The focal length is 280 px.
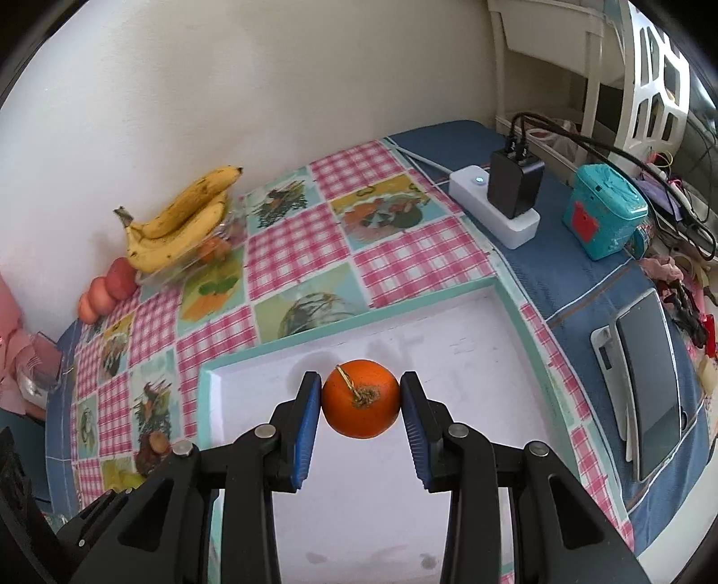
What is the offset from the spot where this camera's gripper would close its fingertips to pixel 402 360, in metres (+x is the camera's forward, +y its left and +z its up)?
(0.101, -0.037, -0.008)

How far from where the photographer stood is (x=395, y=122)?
40.5 centimetres

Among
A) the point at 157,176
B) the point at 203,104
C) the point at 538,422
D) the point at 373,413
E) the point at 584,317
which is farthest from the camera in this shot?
the point at 157,176

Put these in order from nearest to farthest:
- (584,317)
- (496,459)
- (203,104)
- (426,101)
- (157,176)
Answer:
(496,459), (584,317), (203,104), (157,176), (426,101)

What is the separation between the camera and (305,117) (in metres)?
0.36

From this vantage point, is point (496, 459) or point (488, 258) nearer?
point (496, 459)

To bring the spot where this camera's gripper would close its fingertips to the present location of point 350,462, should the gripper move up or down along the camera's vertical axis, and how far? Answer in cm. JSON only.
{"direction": "down", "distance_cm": 8.7}

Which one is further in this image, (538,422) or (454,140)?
(454,140)

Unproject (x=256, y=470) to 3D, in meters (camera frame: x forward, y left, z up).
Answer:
(0.062, 0.028, -0.044)

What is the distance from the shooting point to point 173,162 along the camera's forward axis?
13.28 inches

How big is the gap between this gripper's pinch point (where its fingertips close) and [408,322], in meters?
0.12

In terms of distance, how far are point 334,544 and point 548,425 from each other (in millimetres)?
197

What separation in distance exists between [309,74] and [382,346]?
41.0 centimetres

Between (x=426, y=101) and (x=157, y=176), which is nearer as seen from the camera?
(x=157, y=176)

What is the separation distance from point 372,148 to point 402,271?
264mm

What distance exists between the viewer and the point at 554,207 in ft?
0.90

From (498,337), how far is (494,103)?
50.0 centimetres

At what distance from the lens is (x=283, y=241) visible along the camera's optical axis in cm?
33.5

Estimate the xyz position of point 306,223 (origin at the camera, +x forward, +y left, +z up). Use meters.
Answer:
(0.348, 0.068, 0.113)

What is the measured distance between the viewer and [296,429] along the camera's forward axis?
82 millimetres

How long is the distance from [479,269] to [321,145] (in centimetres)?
34.0

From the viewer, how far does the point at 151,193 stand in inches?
14.09

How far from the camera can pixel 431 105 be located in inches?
15.25

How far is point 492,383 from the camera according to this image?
0.20 meters

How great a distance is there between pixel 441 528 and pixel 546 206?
37.0cm

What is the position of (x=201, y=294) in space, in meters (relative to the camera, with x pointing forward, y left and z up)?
(0.329, 0.211, 0.020)

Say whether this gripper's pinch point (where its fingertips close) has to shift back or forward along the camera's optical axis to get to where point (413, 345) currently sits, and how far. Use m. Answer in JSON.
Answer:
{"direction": "forward", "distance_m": 0.105}
